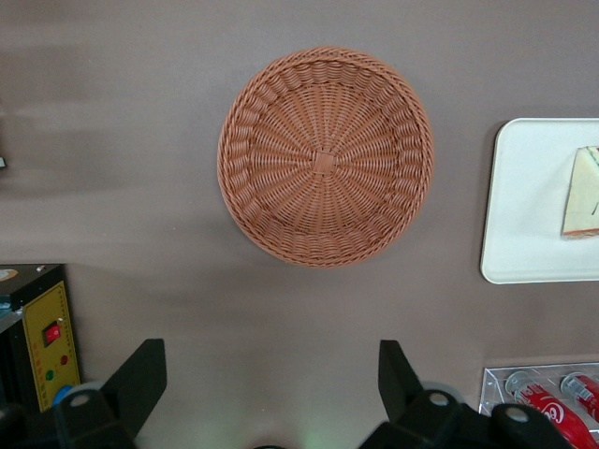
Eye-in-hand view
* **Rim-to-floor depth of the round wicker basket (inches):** 2
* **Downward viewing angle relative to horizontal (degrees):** 76
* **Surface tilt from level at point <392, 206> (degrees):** 51
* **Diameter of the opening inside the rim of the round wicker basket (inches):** 11
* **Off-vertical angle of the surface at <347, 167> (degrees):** 88
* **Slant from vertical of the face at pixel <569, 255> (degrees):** 90
